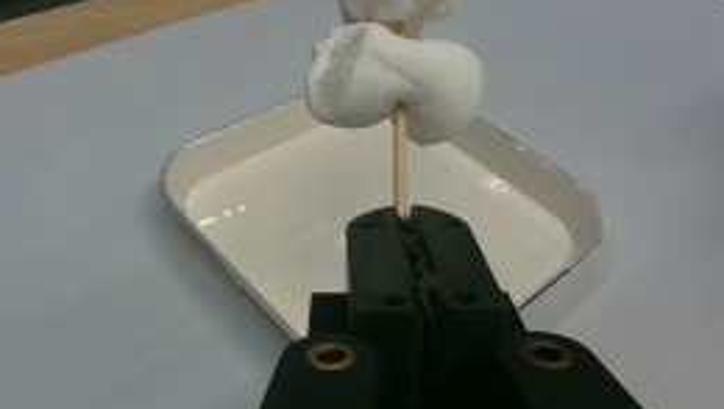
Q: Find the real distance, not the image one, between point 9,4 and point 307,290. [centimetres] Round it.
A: The distance is about 177 cm.
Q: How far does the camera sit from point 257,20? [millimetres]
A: 392 mm or so.
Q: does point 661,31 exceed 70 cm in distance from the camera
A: No.
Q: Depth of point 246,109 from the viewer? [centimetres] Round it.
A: It's roughly 32 cm from the lens.
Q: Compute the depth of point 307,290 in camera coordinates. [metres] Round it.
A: Roughly 0.24 m from the viewpoint.
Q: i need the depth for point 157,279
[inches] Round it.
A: Its depth is about 9 in.
